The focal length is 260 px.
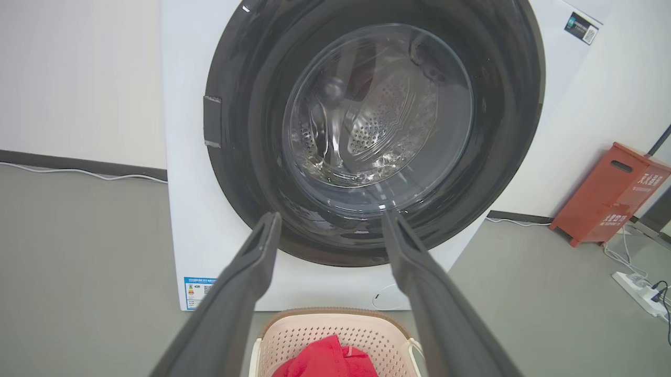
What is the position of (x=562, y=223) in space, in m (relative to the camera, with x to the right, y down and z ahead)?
(1.032, 0.184, 1.115)

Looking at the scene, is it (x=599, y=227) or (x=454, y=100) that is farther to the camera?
(x=599, y=227)

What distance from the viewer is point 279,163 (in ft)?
1.248

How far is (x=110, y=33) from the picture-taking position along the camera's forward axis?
24.01 inches

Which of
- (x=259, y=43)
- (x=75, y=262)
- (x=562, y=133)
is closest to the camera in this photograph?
(x=259, y=43)

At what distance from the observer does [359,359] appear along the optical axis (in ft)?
1.442

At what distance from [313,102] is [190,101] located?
0.159 m

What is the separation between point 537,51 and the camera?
32.0cm

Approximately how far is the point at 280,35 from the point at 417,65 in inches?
7.55

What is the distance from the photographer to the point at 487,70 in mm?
341

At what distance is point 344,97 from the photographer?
0.375 metres

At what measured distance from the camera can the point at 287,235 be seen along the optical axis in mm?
423

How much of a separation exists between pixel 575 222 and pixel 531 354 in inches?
30.90

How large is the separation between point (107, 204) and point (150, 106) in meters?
0.300

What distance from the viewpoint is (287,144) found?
380 millimetres

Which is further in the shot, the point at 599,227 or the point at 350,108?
the point at 599,227

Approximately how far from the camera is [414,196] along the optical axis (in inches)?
17.42

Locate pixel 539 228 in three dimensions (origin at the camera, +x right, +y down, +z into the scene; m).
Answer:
(0.938, 0.207, 1.133)

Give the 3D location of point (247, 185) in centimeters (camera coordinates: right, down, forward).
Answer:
(-12.5, 0.4, 37.1)

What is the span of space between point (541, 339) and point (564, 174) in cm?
69.6

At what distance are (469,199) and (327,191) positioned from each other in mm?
238

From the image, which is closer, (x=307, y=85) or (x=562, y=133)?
(x=307, y=85)

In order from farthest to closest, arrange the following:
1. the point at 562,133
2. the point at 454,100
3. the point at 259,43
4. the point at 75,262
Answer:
1. the point at 562,133
2. the point at 75,262
3. the point at 454,100
4. the point at 259,43
